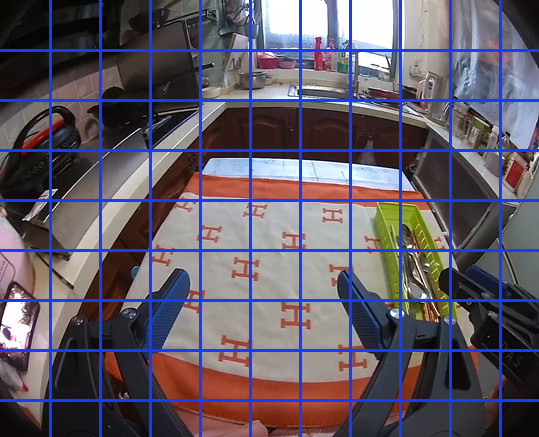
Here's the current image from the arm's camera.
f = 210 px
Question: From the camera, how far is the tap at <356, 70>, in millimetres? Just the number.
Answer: 1003

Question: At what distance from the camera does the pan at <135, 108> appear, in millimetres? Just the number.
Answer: 566

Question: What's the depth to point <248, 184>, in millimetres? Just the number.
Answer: 526

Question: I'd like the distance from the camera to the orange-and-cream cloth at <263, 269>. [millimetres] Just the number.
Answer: 347

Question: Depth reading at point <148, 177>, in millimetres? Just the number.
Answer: 422

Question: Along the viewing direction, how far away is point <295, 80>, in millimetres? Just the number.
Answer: 1211

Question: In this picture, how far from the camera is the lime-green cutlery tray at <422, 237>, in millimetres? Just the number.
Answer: 347

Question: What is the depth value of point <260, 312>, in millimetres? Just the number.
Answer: 289

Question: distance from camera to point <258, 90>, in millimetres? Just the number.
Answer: 1035

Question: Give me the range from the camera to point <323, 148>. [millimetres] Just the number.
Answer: 998

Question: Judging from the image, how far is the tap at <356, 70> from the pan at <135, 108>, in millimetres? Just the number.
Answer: 1254

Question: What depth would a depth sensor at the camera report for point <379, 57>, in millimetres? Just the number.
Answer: 1017

